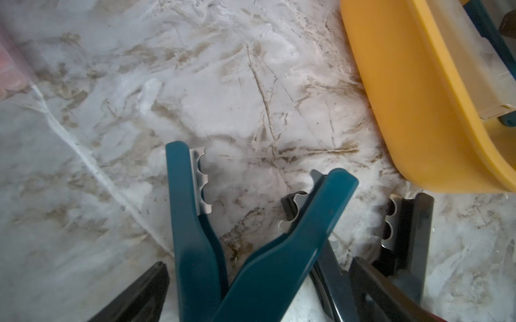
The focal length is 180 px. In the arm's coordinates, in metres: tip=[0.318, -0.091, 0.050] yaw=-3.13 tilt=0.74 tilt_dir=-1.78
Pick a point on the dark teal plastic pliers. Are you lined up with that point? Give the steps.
Dark teal plastic pliers: at (258, 296)
Spot straight below the gripper: (255, 269)
Gap right in the image ≈ 0.000 m
Gap up in the image ≈ -0.009 m
Image right, in the arm's axes = (cos(yaw), sin(yaw)) = (cos(-3.13), sin(-3.13)) = (-1.000, -0.012)
Image up, in the arm's axes = (-sin(yaw), cos(yaw)) = (0.012, -1.000)
Move = gap right × image right + gap up × image up = 0.000 × (-1.000, -0.012) + (-0.009) × (0.012, -1.000) = (0.000, 0.009) m
Goal = tip + move = (0.318, -0.091) + (0.000, 0.009) = (0.318, -0.082) m
Distance to move = √(0.000² + 0.009²) = 0.009 m
Lined up (within 0.02 m)? 0.009 < 0.02, so yes
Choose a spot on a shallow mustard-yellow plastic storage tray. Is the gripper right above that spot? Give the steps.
Shallow mustard-yellow plastic storage tray: at (454, 152)
Spot straight below the gripper: (255, 269)
Gap right in the image ≈ 0.115 m
Gap up in the image ≈ 0.060 m
Image right, in the arm's axes = (cos(yaw), sin(yaw)) = (cos(-3.13), sin(-3.13)) = (-1.000, -0.012)
Image up, in the arm's axes = (-sin(yaw), cos(yaw)) = (0.012, -1.000)
Move = gap right × image right + gap up × image up = 0.115 × (-1.000, -0.012) + 0.060 × (0.012, -1.000) = (-0.114, -0.061) m
Goal = tip + move = (0.318, -0.091) + (-0.114, -0.061) = (0.204, -0.152) m
Distance to move = √((-0.114)² + (-0.061)²) = 0.129 m
Lined up (within 0.02 m)? 0.129 ≥ 0.02, so no
